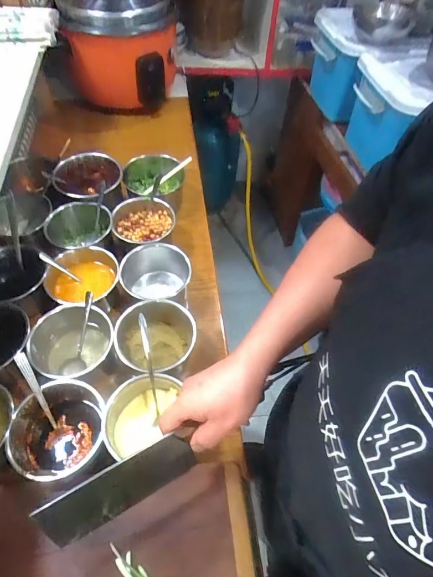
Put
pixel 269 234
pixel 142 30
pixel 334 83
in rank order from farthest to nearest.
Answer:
pixel 269 234, pixel 334 83, pixel 142 30

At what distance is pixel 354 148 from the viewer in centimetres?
124.6

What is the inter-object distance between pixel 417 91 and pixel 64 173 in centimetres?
87.9

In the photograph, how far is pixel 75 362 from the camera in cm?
60.8

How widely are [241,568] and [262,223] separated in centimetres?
165.1

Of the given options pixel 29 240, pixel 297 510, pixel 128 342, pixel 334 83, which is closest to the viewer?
pixel 297 510

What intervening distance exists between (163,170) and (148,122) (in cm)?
23.9

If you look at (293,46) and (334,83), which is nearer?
(334,83)

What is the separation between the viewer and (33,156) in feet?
2.562

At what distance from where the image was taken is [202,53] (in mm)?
1347

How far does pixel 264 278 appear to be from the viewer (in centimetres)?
176.4

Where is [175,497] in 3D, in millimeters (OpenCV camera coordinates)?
(-57, 293, 496)

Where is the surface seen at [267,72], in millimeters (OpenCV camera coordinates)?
(186, -791, 1299)

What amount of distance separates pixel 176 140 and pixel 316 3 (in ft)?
2.988

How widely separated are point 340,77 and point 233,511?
115.4 cm

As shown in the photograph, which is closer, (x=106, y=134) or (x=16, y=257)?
(x=16, y=257)

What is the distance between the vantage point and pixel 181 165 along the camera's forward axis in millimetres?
822

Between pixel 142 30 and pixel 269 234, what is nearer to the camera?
pixel 142 30

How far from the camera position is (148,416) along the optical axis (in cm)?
56.8

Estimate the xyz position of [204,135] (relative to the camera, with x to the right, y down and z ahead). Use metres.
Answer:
(-0.057, -0.698, 1.614)

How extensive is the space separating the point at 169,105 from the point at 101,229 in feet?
1.805

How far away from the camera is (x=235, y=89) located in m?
1.557

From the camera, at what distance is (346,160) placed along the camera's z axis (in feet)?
4.188
